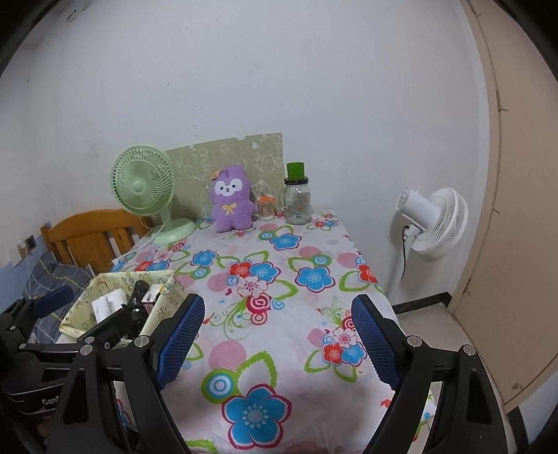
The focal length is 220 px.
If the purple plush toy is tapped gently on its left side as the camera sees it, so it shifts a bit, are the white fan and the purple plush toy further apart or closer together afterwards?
closer together

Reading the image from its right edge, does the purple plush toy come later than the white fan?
yes

